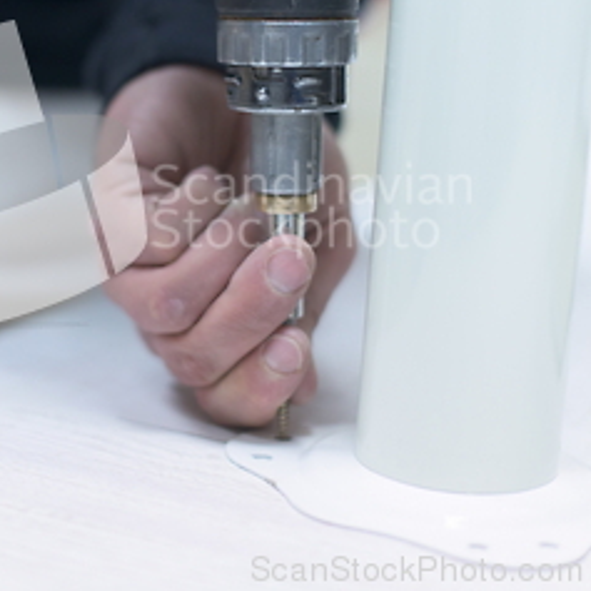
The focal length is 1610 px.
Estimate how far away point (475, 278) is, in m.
0.526
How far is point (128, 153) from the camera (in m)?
0.672
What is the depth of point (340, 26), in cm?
55.0
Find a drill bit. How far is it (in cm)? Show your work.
Pixel: (295, 312)
Endpoints: (285, 440), (290, 215)
Apparent size = sqrt((290 - 285)^2 + (440 - 215)^2) = 225 px
True size: about 8.0 cm
Distance = focal length * true size / apparent size = 1610 * 8.0 / 225 = 57.2 cm
